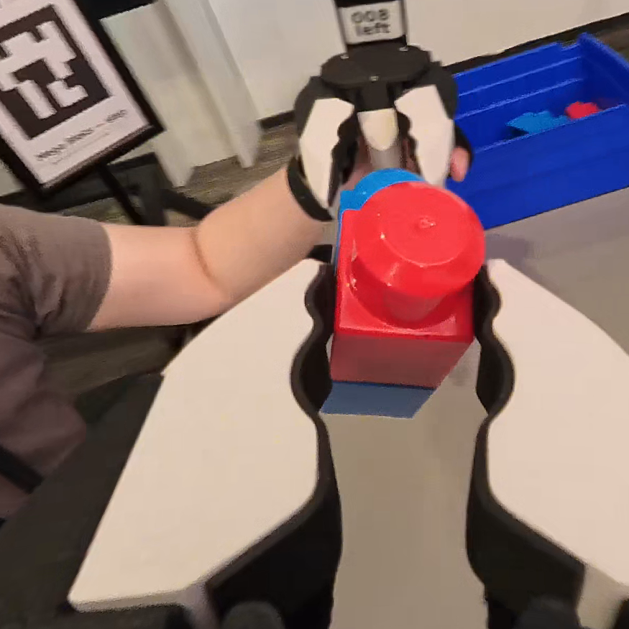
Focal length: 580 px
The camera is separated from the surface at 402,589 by 375mm.
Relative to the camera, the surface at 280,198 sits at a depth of 544mm.
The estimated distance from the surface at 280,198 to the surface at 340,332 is 436mm.
